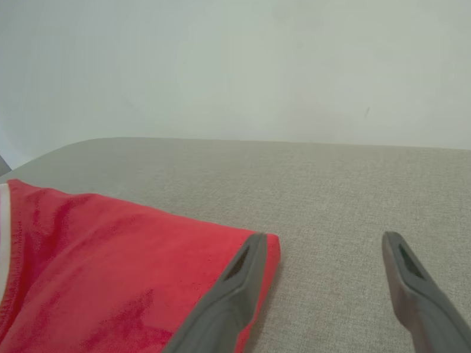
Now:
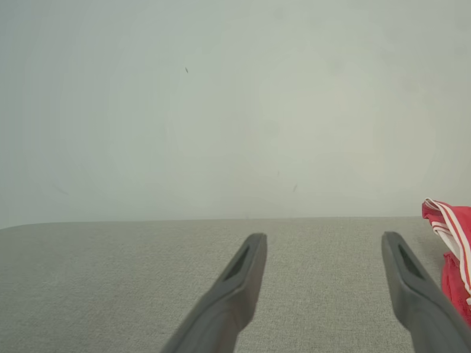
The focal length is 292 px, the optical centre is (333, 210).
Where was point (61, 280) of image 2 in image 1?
[124, 191]
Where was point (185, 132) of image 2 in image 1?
[248, 40]
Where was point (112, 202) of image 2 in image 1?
[179, 119]
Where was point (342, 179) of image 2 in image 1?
[425, 101]
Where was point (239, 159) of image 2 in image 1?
[306, 73]
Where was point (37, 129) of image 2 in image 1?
[105, 39]
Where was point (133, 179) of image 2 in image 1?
[198, 95]
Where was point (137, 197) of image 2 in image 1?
[202, 115]
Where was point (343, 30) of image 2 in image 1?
out of view
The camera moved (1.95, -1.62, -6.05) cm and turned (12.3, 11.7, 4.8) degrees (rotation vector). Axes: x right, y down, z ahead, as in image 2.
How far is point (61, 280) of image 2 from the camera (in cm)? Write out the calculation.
Match in image 1: (124, 191)
Lens distortion: too large to triangulate
Depth ≈ 32.8 cm
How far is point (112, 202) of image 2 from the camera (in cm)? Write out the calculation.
Match in image 1: (179, 119)
Lens distortion: too large to triangulate
Depth ≈ 62.7 cm
